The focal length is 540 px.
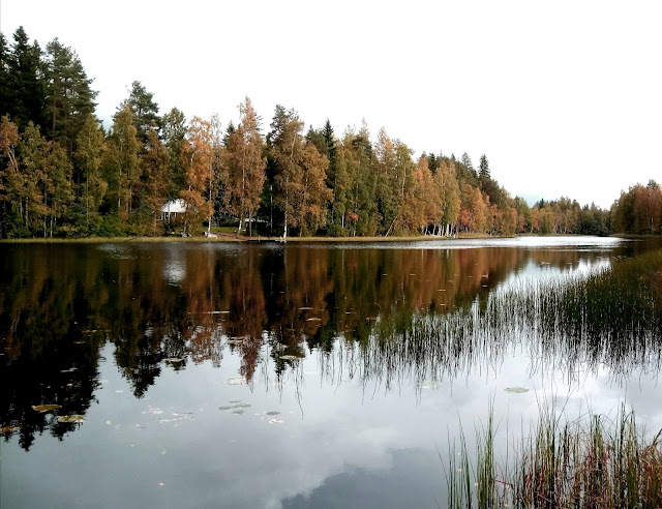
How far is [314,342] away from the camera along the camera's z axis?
11992 millimetres

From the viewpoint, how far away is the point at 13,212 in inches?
2098

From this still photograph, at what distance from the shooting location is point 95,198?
5922 cm

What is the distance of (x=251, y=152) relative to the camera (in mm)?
64812

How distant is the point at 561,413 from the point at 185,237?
5864 centimetres

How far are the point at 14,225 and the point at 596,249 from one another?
5905 cm

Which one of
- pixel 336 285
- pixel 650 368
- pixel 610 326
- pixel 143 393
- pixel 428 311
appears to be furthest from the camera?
pixel 336 285

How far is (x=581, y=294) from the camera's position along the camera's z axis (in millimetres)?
16266

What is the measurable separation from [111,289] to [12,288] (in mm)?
3504

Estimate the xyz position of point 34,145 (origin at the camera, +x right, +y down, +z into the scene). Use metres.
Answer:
(-29.56, -10.88, 53.38)

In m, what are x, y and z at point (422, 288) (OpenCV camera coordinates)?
(3.71, 1.36, 21.69)

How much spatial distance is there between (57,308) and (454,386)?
12151 millimetres

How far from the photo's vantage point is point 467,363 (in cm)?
1053

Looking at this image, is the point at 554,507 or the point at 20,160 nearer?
the point at 554,507

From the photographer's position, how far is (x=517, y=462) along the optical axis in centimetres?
591

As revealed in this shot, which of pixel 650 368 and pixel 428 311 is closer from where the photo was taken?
pixel 650 368

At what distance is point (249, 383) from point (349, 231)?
71301 millimetres

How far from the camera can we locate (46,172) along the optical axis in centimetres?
5503

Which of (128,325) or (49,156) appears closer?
(128,325)

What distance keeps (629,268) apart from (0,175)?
53871 mm

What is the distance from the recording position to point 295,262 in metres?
34.0

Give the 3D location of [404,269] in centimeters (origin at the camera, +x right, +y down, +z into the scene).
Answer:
(414, 84, 2998)

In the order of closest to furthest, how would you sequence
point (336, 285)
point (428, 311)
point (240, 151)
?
point (428, 311) < point (336, 285) < point (240, 151)
